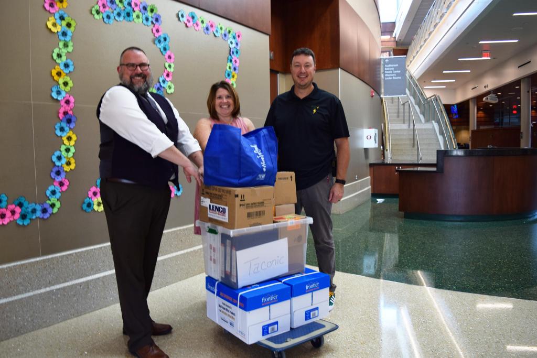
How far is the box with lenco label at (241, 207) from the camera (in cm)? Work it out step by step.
Opposite edges: (199, 206), (274, 208)
Real span ≈ 37.2 cm
Span in pixels = √((274 − 199)² + (208 − 206)²) = 75 px
Focal length ≈ 410 px
Distance = focal length × real span ÷ span in pixels = 410 × 37.2 ÷ 75 = 203.4 cm
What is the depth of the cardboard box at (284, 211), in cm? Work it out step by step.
Opposite edges: (274, 211), (294, 208)
Real span ≈ 11.7 cm
Span in pixels = √((294 − 274)² + (211 − 208)²) = 20 px
Distance = focal length × real span ÷ span in pixels = 410 × 11.7 ÷ 20 = 239.8 cm
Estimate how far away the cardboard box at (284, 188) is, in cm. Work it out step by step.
Opposite edges: (284, 171), (285, 204)
Real span ≈ 19.2 cm
Span in pixels = √((285 − 284)² + (204 − 171)²) = 33 px
Distance = focal length × real span ÷ span in pixels = 410 × 19.2 ÷ 33 = 238.5 cm
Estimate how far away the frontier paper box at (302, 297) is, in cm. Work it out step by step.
Opposite edges: (305, 268), (305, 324)
Real span ≈ 30.2 cm
Span in pixels = 324 − 268 = 56 px
Distance = focal length × real span ÷ span in pixels = 410 × 30.2 ÷ 56 = 221.1 cm
